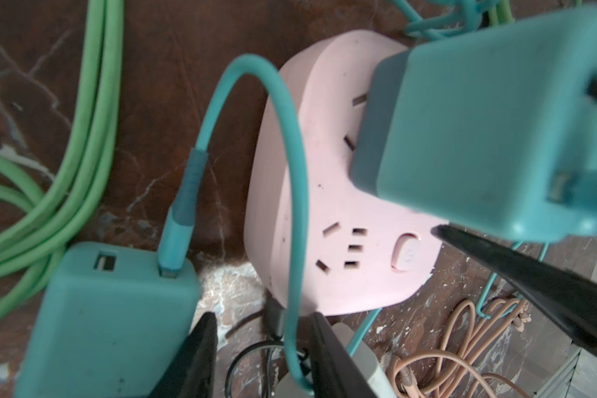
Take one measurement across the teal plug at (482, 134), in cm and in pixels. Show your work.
True span: about 4.0 cm
Endpoints: (482, 30), (482, 231)
Apparent span = 231 - 30 = 201 px
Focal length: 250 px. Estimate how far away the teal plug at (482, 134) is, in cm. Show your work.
Depth = focal length * true span / apparent span = 250 * 4.0 / 201 = 5.0 cm
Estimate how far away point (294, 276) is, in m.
0.077
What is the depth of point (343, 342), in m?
0.136
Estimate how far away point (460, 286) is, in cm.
20.3
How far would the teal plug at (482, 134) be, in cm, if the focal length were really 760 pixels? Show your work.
Depth = focal length * true span / apparent span = 760 * 4.0 / 201 = 15.1 cm
